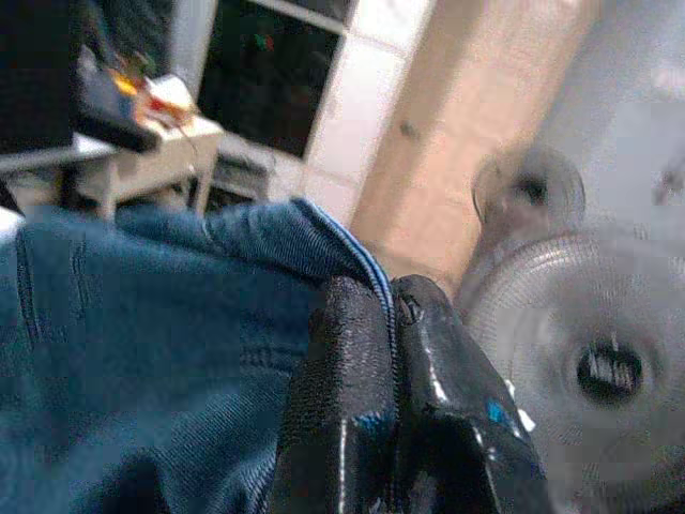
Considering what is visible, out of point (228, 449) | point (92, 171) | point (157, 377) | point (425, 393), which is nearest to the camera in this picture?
point (425, 393)

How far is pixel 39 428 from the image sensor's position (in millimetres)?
150

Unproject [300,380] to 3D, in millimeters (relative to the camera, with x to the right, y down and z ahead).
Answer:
(-7, 19, 67)

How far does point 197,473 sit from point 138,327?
0.204ft

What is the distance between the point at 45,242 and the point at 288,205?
0.107 metres

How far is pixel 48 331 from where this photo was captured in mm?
155

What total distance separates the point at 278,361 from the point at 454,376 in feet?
0.194

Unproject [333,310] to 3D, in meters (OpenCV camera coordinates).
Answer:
(-0.002, 0.009, 0.075)

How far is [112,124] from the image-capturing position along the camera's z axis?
87.7 centimetres

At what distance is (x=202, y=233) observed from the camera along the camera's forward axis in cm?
12.5

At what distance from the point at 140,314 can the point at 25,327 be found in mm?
58

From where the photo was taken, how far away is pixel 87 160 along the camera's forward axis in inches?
35.15

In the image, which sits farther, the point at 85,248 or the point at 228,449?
the point at 85,248

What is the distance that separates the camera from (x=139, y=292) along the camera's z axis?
0.444ft

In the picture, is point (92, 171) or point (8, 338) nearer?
point (8, 338)

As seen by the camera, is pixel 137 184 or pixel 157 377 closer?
pixel 157 377

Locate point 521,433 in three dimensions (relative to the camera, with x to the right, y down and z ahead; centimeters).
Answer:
(2.5, 2.5, 6.1)

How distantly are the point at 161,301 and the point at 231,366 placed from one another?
3.4 centimetres

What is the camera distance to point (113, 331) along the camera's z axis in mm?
142

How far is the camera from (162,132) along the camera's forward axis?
1.026 meters

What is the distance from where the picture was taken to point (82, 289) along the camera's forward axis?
0.148 metres

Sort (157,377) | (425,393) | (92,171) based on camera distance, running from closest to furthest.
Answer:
(425,393), (157,377), (92,171)
